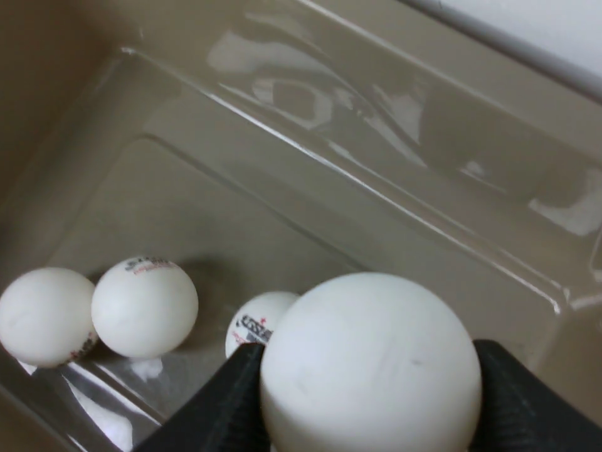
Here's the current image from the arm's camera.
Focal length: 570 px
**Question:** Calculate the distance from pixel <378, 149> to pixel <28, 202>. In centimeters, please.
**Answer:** 16.2 centimeters

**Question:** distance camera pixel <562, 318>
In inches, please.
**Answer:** 8.5 inches

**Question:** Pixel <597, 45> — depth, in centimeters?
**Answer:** 15.6 centimeters

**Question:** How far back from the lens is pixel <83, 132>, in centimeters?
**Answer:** 27.4 centimeters

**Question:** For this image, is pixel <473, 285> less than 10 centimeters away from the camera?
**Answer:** no

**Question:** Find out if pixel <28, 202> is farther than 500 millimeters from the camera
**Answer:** no

